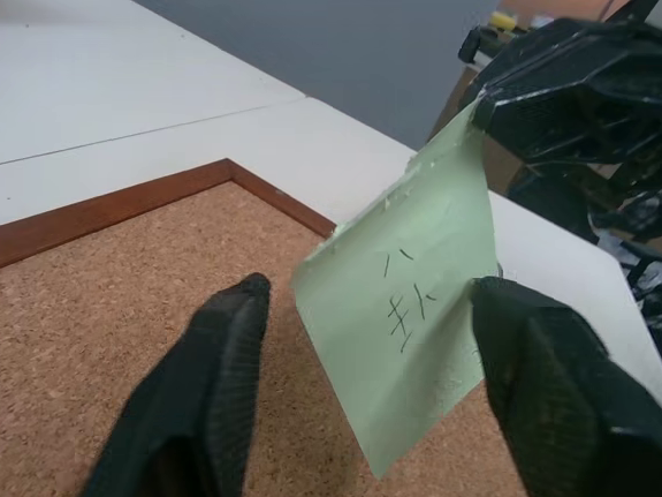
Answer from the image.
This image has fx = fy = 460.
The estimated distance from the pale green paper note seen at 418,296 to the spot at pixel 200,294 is 10.6 centimeters.
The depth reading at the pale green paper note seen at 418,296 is 10.2 centimeters.
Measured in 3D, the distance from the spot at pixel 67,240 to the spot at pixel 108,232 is 1.8 centimeters.
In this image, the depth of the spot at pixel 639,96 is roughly 9.4 centimeters.
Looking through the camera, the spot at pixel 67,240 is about 17.4 centimeters away.
